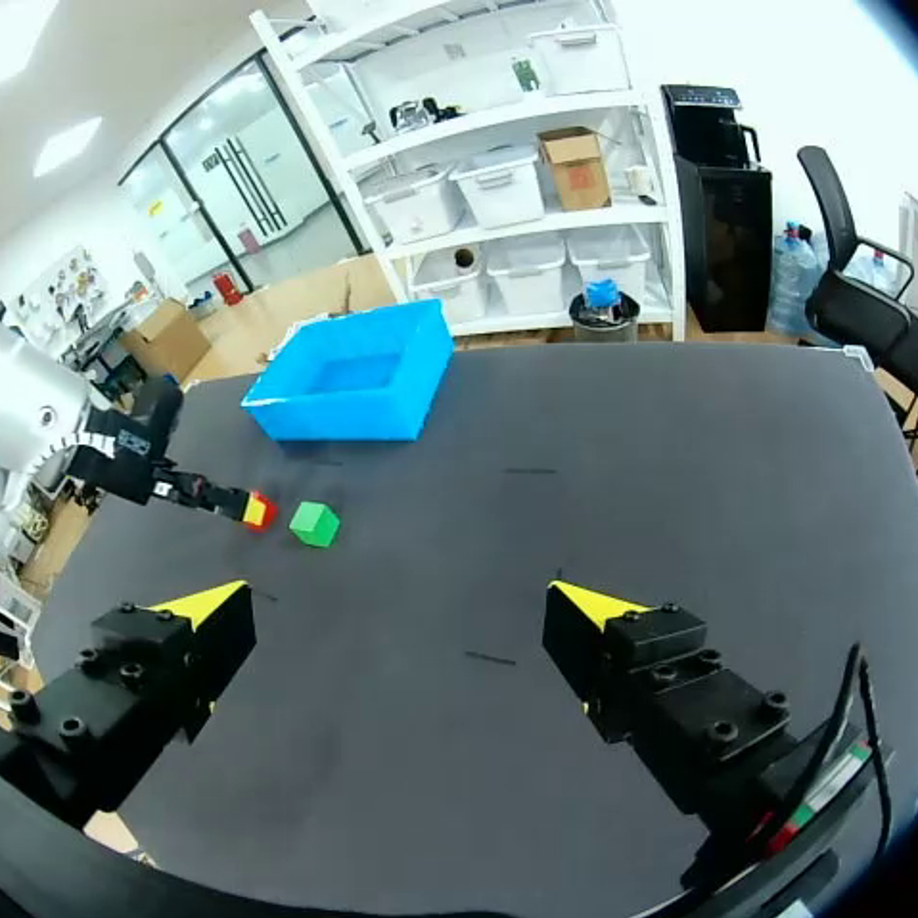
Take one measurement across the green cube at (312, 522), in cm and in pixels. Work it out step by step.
True size ≈ 4.5 cm
Opposite edges: (293, 513), (336, 535)
Size in pixels = √((336 − 293)² + (535 − 513)²) = 48 px
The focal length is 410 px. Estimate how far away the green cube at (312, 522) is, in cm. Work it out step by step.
Depth = focal length × true size / size in pixels = 410 × 4.5 / 48 = 38.4 cm
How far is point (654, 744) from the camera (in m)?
0.047
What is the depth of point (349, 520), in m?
0.376
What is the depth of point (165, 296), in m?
4.026
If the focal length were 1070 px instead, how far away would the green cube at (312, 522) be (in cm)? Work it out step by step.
Depth = focal length × true size / size in pixels = 1070 × 4.5 / 48 = 100.3 cm
